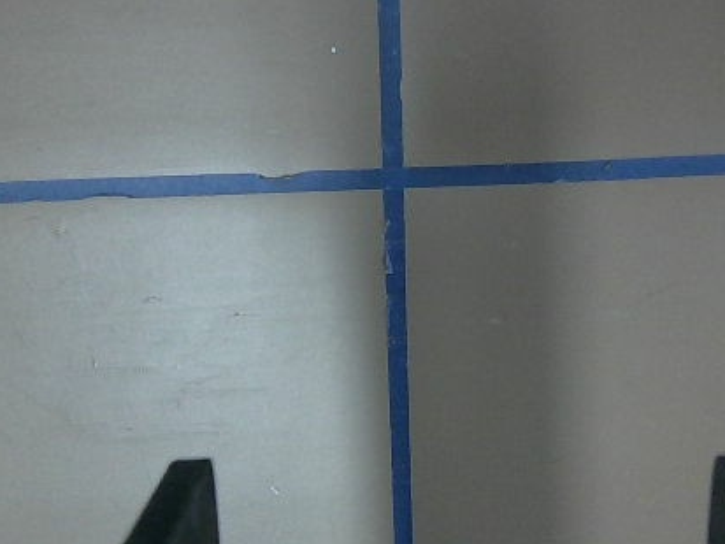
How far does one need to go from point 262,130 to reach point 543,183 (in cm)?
13.3

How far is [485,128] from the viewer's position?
378 millimetres

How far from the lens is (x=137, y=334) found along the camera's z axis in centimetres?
40.6

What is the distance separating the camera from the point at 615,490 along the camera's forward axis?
1.403 feet

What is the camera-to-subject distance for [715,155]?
0.379 meters

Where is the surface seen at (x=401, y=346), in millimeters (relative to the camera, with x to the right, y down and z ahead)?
(19, 37, 407)

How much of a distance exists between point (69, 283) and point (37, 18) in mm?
121

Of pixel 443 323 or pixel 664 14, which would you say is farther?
pixel 443 323

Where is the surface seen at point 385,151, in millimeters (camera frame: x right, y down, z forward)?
(11, -56, 381)

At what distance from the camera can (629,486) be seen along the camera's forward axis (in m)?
0.427

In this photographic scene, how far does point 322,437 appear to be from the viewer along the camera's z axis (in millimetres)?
421

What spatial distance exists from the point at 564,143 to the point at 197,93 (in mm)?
169

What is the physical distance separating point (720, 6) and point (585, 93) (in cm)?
7.0

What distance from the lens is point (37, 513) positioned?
1.423 feet

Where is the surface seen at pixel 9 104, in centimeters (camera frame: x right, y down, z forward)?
(-15.8, -7.5, 37.6)

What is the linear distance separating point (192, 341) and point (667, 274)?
9.26 inches

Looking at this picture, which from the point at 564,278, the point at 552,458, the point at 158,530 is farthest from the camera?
the point at 552,458

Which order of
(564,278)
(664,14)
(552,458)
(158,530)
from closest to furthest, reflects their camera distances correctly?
(158,530), (664,14), (564,278), (552,458)

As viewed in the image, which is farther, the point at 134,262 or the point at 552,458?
the point at 552,458

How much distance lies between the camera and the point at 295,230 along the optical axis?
0.392m

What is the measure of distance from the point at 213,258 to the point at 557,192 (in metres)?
0.166

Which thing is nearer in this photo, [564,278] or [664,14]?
[664,14]

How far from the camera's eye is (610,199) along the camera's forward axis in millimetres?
386
